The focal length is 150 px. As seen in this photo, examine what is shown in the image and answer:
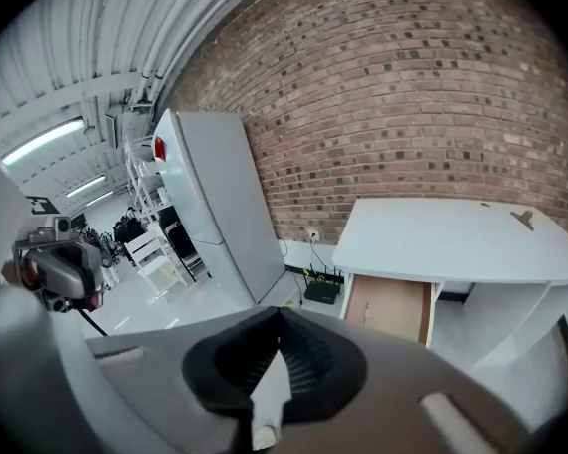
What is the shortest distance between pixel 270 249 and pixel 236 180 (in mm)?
678

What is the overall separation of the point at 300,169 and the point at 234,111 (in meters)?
0.802

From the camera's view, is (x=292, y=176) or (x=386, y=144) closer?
(x=386, y=144)

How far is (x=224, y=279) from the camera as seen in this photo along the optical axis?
117.9 cm

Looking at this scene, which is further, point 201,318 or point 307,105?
point 201,318

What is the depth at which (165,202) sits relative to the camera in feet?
5.932

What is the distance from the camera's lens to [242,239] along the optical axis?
3.537 ft

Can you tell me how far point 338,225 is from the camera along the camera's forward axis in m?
1.069

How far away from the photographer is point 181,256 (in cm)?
167.1

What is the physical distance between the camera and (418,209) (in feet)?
1.885

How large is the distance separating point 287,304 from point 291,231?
639 millimetres

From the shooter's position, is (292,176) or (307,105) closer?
(307,105)

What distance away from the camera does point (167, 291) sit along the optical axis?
1.629 metres

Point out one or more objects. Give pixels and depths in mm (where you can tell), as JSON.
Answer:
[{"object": "drawer", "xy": [388, 308], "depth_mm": 451}, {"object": "desk", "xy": [448, 240]}]

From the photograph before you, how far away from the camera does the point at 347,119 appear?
72.2 centimetres

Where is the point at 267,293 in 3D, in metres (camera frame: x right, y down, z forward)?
(-0.158, 0.631, 1.335)

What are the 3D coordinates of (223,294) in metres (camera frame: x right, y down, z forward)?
(-0.645, 0.720, 1.437)

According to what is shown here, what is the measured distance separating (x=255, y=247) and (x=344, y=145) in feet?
3.180
